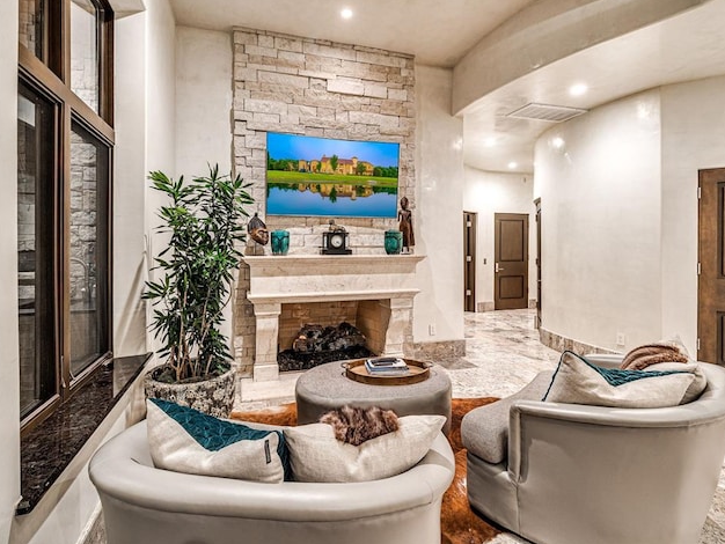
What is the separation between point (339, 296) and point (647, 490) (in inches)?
120

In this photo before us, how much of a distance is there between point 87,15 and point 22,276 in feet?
5.49

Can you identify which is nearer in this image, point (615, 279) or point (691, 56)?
point (691, 56)

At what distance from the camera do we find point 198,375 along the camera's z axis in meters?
2.77

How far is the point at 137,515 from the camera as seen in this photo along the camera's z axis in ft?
3.30

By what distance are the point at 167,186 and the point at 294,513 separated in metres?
2.37

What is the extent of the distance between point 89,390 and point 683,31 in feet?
14.6

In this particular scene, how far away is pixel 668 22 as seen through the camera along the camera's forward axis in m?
2.93

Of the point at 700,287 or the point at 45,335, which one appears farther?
the point at 700,287

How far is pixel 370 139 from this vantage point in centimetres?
464

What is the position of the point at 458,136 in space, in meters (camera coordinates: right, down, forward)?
(1.14, -1.62, 5.07)

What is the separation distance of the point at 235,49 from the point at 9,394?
3.98 m

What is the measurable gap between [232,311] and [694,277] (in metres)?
4.50

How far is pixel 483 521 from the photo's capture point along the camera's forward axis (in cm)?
196

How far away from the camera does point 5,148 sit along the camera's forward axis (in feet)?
3.55

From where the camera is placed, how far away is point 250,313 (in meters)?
4.33

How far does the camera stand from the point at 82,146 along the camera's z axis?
231 cm

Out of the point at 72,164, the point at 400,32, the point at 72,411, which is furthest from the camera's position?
the point at 400,32

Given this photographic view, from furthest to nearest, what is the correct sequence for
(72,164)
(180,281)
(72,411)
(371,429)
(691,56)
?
(691,56), (180,281), (72,164), (72,411), (371,429)

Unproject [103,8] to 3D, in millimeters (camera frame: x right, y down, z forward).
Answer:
(-1581, -1610, 2601)

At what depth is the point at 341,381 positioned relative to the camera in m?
2.63

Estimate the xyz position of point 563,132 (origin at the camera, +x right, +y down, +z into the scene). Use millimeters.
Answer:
(2527, -1755, 5358)

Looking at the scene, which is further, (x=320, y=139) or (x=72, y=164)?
(x=320, y=139)
